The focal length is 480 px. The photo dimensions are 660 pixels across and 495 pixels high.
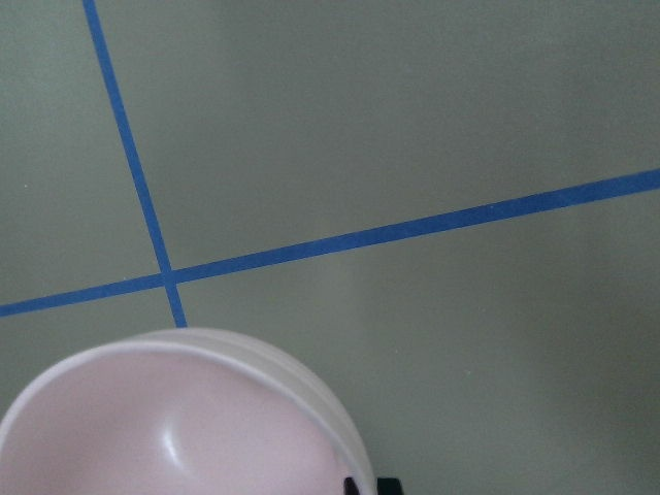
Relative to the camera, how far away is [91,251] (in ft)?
1.207

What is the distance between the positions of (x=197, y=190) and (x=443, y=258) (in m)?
0.172

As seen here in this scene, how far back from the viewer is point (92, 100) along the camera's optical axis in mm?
343

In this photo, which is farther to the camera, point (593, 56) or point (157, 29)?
point (157, 29)

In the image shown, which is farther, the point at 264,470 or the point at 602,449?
the point at 602,449

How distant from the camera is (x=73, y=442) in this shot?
17.1 centimetres

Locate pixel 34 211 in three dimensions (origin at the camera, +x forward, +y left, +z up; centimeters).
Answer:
(37.9, 23.6, 2.7)

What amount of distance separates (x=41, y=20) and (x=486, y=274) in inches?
14.12

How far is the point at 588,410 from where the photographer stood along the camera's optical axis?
10.71 inches

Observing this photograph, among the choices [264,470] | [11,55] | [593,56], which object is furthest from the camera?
[11,55]

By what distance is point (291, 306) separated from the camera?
1.052 ft

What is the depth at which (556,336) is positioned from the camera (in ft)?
0.887

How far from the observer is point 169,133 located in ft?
1.075

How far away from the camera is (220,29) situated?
303 millimetres

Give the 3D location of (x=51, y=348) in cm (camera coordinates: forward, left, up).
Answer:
(39.9, 23.5, -8.6)

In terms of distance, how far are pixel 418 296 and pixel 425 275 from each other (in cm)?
1.4

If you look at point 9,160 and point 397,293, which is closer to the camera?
point 397,293

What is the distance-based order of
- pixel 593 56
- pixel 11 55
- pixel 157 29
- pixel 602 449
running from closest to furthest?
pixel 593 56 → pixel 602 449 → pixel 157 29 → pixel 11 55

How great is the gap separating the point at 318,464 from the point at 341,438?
40 mm

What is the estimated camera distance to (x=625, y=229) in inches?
9.88

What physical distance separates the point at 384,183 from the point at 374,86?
0.057m

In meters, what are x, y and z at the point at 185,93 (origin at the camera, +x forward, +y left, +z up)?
(0.319, 0.097, 0.102)

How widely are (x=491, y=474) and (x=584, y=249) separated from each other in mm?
151
